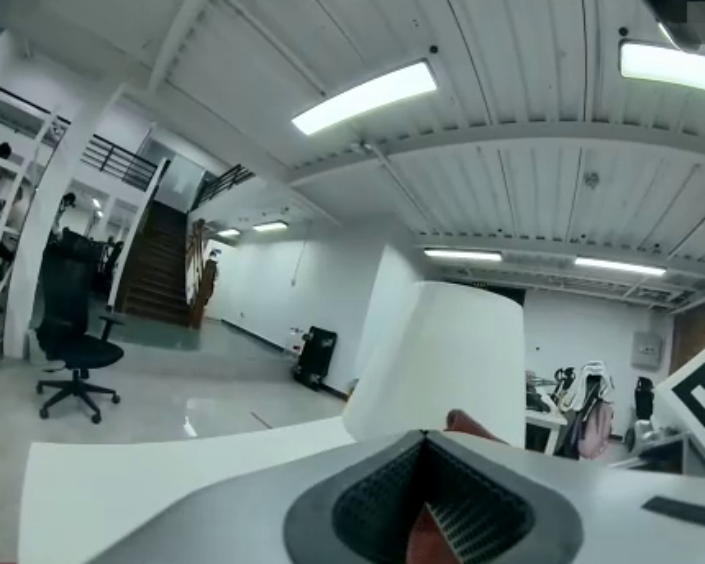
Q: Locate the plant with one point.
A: No plant in view.
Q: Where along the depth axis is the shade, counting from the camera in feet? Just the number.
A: 0.6
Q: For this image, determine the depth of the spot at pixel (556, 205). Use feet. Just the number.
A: 7.0
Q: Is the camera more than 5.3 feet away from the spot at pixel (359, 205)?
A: Yes.
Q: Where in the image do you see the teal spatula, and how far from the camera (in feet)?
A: No teal spatula in this image.
